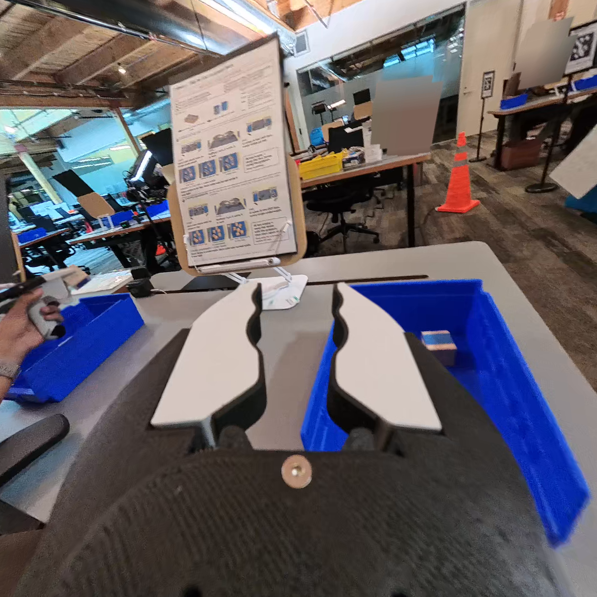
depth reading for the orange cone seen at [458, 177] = 2489 millimeters.
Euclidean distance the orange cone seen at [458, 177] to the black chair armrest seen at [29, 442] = 3248 millimeters.
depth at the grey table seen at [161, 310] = 802 millimeters.
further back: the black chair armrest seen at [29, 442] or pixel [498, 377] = The black chair armrest seen at [29, 442].
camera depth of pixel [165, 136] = 1883 millimeters.
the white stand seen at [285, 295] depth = 678 millimeters.
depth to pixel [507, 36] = 4886 millimeters.
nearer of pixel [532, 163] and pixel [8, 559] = Pixel [8, 559].
